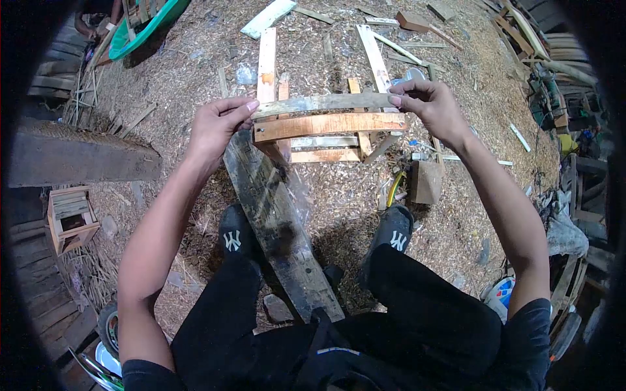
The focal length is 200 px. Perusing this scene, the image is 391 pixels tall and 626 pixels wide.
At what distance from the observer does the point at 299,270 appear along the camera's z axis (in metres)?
0.50

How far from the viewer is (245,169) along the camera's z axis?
46.2 centimetres

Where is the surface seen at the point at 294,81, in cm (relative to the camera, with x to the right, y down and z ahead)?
(-6.2, -34.5, 50.0)

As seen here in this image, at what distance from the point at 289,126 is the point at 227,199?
35.3cm

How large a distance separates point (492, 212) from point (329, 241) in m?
0.43

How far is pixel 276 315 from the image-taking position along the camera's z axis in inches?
21.93

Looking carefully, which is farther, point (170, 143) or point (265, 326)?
point (265, 326)

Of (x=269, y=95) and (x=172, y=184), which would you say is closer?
(x=172, y=184)

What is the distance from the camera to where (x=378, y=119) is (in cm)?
27.8

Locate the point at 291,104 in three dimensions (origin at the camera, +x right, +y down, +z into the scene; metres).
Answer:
(-0.036, -0.147, 0.275)

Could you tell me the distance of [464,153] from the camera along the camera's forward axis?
0.745 feet

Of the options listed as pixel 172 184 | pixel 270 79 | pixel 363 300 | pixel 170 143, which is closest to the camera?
pixel 172 184

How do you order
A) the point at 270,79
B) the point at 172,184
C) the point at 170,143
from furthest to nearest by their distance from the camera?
the point at 170,143, the point at 270,79, the point at 172,184

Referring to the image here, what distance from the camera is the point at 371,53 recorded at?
0.28 metres

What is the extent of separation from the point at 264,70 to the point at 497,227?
1.510 ft

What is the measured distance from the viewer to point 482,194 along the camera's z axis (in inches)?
9.02

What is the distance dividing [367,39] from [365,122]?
19.2cm

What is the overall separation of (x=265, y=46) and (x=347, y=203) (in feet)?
1.44

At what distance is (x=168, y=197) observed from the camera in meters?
0.21

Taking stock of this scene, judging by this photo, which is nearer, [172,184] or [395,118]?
[172,184]

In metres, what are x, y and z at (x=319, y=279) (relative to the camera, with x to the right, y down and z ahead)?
(0.009, 0.207, 0.509)

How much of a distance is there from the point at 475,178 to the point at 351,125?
0.21 metres

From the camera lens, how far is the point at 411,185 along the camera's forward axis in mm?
524
